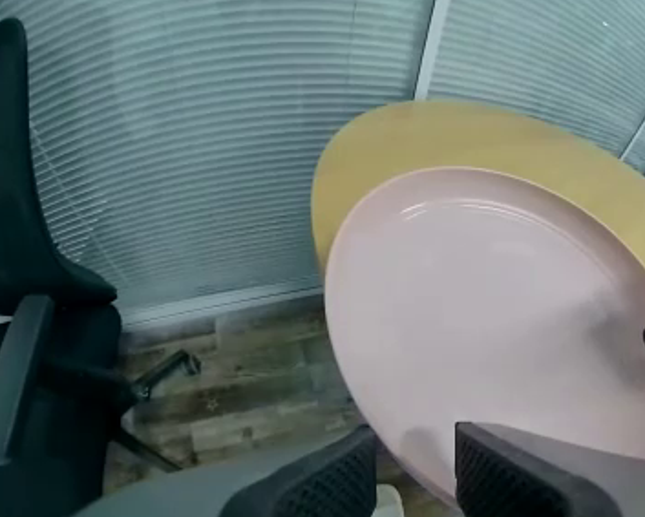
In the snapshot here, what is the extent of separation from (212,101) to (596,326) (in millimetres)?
848

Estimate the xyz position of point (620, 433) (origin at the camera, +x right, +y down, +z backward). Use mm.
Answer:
(170, 105, -80)

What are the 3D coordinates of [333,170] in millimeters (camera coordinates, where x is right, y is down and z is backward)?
(12, -118, -378)

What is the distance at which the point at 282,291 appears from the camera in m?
1.223

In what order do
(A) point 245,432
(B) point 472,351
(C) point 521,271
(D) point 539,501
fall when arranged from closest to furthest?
(D) point 539,501 → (B) point 472,351 → (C) point 521,271 → (A) point 245,432

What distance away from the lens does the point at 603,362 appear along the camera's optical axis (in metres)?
0.115

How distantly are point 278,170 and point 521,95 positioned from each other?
2.675 ft

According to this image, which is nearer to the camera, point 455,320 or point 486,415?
point 486,415

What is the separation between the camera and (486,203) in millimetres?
205

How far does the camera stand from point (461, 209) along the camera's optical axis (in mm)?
204

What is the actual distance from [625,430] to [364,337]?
0.582 ft

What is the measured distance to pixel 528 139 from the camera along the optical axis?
515mm

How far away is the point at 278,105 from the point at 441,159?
486mm

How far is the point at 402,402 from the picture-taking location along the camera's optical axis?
4.77 inches

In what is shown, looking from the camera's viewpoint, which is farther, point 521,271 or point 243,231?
point 243,231

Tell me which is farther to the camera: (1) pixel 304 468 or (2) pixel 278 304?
(2) pixel 278 304

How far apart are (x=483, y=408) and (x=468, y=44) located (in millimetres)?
880

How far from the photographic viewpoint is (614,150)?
0.867 m

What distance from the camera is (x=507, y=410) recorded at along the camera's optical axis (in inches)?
4.51

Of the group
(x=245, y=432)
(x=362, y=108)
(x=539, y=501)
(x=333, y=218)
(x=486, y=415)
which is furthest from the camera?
(x=245, y=432)

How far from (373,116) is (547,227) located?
16.52 inches

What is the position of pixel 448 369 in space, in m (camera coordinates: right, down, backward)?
(0.067, 0.062, -0.133)

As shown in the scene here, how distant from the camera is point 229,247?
1.017m
